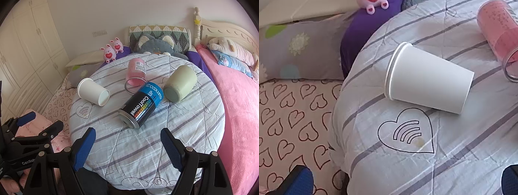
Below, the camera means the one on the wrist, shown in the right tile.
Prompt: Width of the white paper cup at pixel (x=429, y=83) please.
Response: about 6.2cm

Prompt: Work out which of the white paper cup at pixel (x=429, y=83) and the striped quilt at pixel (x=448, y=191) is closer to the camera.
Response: the striped quilt

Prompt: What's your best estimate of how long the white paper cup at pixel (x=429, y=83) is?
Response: about 9.5cm

